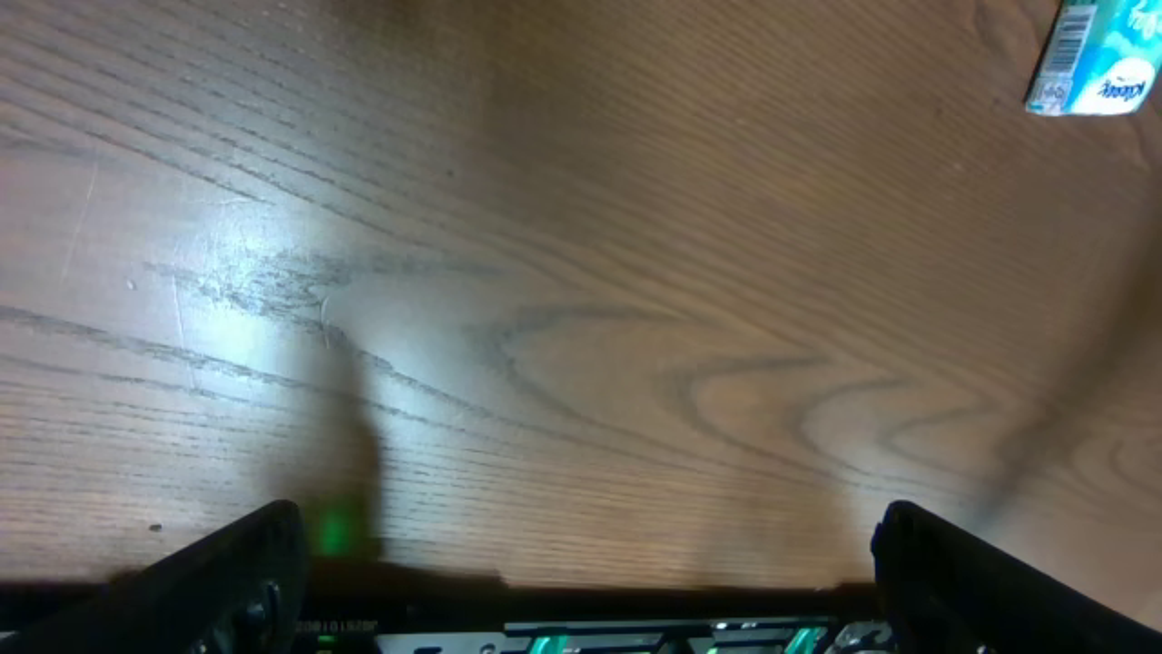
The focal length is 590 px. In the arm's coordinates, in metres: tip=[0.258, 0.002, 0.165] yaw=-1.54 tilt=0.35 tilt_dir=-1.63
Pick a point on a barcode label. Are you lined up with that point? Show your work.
Barcode label: at (1066, 28)
Where the gripper would land: (435, 221)
Error right in the picture ≈ 0.318 m
Error up in the picture ≈ 0.074 m
Picture right, in the arm's axes = (cos(yaw), sin(yaw)) = (cos(-1.54), sin(-1.54)) = (0.031, -1.000)
Picture up, in the arm's axes = (-sin(yaw), cos(yaw)) = (1.000, 0.031)
Move = error right · picture right + error up · picture up = 0.318 · (0.031, -1.000) + 0.074 · (1.000, 0.031) = (0.084, -0.316) m
Target = tip + move = (0.258, 0.002) + (0.084, -0.316) = (0.342, -0.314) m
Distance to move = √(0.084² + (-0.316)²) = 0.327 m
Lined up (within 0.02 m)? 0.327 ≥ 0.02, so no
